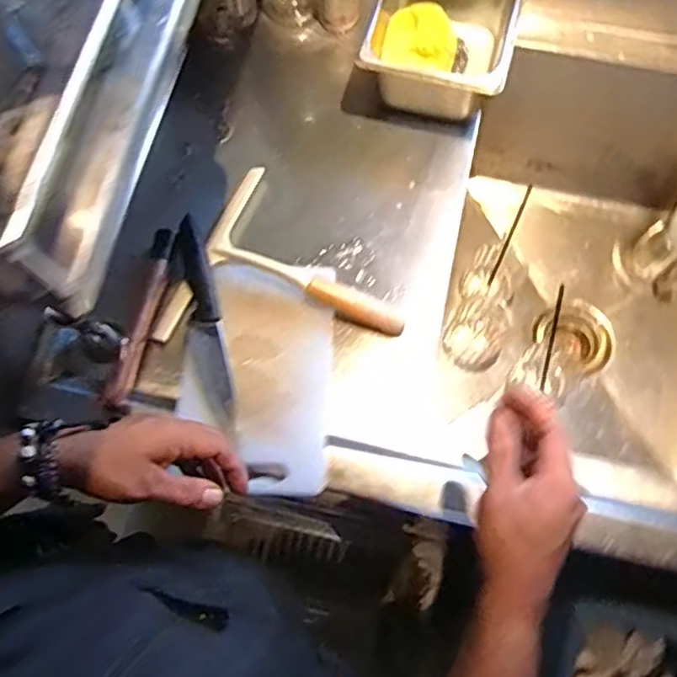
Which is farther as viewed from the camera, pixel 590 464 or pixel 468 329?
pixel 468 329

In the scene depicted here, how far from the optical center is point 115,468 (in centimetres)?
45.1

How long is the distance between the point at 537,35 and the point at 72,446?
2.306 ft

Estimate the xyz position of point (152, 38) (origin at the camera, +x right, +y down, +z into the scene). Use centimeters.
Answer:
(-8.6, -14.0, 29.1)

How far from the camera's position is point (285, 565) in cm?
131.9

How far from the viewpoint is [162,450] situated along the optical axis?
18.54 inches

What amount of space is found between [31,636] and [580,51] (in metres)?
0.82

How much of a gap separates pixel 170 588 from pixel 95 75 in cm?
34.6

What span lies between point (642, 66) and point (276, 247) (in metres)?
0.51

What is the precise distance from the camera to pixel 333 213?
2.328ft

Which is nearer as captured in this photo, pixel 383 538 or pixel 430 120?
pixel 430 120

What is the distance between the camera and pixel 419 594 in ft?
4.00

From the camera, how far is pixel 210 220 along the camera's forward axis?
704 millimetres

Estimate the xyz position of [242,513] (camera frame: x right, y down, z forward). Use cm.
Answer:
(-20.6, 37.6, 134.5)

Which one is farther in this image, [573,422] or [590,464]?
[573,422]

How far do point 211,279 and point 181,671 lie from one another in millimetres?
389

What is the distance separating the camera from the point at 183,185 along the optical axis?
2.338 feet

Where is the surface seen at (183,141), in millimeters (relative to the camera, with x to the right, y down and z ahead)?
(-181, -229, 729)

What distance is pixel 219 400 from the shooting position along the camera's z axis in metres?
0.62

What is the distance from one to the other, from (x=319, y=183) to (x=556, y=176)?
455 mm

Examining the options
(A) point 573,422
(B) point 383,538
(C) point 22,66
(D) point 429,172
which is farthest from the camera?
(B) point 383,538

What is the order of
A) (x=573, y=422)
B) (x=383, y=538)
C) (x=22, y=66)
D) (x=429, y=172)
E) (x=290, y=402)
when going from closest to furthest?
(x=22, y=66) < (x=290, y=402) < (x=429, y=172) < (x=573, y=422) < (x=383, y=538)

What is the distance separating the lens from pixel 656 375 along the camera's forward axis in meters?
0.93
